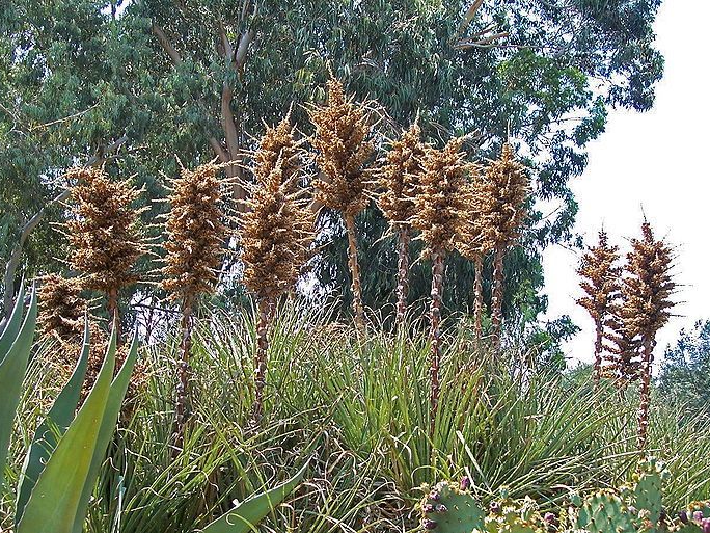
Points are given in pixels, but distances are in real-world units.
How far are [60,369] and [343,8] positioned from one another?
10921 millimetres

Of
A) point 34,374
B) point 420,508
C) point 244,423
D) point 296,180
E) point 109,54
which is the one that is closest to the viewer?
point 420,508

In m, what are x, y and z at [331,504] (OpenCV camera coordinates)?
(-0.10, 1.00, 3.87)

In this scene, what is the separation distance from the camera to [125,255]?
14.6 ft

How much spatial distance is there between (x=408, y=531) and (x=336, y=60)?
11.6m

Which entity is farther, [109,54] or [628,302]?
[109,54]

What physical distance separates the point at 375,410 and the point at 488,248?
171 centimetres

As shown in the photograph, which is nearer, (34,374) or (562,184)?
(34,374)

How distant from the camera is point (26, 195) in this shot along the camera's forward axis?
561 inches

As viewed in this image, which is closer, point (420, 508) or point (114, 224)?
point (420, 508)

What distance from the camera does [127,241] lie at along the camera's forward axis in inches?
175

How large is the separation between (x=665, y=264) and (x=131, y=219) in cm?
301

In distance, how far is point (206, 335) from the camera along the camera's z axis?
5.57 metres

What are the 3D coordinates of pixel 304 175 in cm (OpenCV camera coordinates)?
(-34, -61, 613)

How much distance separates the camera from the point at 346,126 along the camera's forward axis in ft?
18.7

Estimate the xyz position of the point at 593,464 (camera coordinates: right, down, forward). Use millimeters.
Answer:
(1118, 931, 4309)

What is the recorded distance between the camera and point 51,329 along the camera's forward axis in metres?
5.18

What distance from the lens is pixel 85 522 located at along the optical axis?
357cm

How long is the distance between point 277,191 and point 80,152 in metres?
11.2

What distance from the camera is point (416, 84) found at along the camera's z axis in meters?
14.5

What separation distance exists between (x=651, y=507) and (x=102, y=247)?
8.98 ft

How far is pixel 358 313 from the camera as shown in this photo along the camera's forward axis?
5.66m

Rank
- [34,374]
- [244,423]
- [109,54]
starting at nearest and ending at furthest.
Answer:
[244,423]
[34,374]
[109,54]
